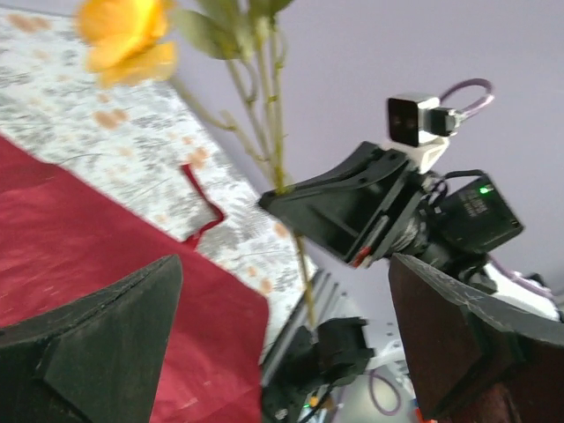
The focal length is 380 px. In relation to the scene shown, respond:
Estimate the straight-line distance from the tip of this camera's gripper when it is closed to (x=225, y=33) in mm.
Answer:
160

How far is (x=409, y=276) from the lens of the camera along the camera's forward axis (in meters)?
0.124

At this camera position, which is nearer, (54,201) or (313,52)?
(54,201)

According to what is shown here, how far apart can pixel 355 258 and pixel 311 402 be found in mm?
420

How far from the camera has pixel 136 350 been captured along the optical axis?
10.5cm

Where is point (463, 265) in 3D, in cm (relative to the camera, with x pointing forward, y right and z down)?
(37.1, 18.1, 5.4)

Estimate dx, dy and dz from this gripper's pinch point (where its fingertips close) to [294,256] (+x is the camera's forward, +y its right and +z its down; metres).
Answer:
(0.685, 0.027, 0.080)

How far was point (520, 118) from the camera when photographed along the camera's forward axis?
2.187ft

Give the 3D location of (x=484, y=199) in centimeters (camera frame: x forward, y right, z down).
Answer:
(32.8, 17.9, -1.0)

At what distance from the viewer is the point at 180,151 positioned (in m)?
0.748

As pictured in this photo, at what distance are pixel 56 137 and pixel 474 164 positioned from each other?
71.5cm

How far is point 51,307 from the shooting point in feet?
1.358

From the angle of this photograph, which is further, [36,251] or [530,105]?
[530,105]

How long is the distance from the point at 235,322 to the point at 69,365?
544 millimetres

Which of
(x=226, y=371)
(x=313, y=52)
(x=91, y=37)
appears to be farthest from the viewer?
(x=313, y=52)

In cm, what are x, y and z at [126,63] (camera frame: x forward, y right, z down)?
(21.4, -8.7, -8.3)

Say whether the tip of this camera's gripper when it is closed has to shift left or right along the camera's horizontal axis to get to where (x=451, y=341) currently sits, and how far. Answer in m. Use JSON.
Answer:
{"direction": "right", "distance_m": 0.040}

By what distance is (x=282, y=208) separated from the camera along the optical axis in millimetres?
283

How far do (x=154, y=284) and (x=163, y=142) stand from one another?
65.6cm

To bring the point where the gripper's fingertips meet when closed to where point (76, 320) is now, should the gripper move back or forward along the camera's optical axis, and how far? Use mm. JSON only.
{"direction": "back", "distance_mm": 66}

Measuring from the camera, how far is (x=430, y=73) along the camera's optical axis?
695mm

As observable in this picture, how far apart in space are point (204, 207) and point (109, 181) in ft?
0.579

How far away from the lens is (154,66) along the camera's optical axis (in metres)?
0.219

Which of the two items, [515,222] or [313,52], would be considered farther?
[313,52]

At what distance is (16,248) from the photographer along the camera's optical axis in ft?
1.387

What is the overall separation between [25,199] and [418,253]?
452mm

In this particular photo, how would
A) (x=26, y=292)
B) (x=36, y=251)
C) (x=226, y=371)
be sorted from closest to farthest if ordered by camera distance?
(x=26, y=292), (x=36, y=251), (x=226, y=371)
